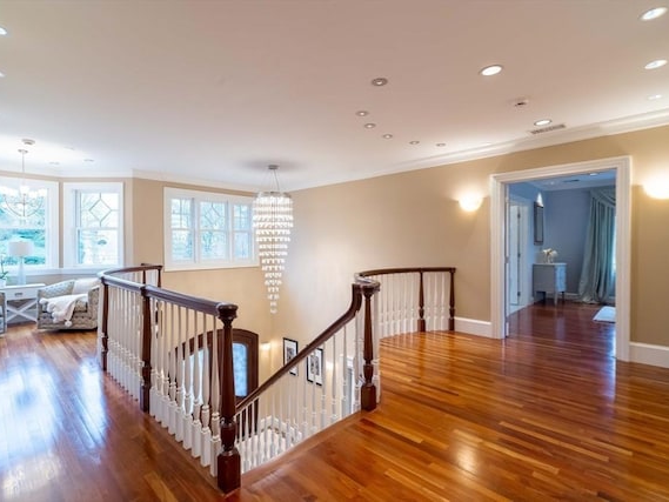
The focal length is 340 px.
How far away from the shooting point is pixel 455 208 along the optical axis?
5305 millimetres

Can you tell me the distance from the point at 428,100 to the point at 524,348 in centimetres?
332

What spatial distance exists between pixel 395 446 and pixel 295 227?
6177 mm

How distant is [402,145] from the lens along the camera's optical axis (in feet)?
15.8

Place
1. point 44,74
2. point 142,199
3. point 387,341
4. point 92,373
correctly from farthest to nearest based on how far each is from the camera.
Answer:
point 142,199, point 387,341, point 92,373, point 44,74

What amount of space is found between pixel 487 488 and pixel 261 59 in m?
3.15

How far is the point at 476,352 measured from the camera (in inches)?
170

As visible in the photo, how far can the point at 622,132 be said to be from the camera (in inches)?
155

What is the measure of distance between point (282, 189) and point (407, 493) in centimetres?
721

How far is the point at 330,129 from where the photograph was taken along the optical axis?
4.15 meters

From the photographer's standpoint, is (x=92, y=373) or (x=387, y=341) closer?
(x=92, y=373)

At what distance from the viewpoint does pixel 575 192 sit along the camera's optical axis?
8.47 m

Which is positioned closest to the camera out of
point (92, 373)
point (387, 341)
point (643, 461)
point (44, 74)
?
point (643, 461)

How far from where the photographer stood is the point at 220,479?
199cm

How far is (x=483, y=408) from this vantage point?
9.46 feet

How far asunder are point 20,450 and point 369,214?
5467mm

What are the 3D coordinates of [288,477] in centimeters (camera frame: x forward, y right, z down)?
(205, -28, 135)

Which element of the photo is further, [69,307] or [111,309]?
[69,307]

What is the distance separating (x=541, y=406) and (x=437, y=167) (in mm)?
3689

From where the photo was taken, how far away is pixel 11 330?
548 cm

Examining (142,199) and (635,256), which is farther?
(142,199)

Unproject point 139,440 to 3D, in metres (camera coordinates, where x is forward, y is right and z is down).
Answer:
(2.50, -1.43, 1.39)

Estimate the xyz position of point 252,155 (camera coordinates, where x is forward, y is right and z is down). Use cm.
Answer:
(537, -129, -149)
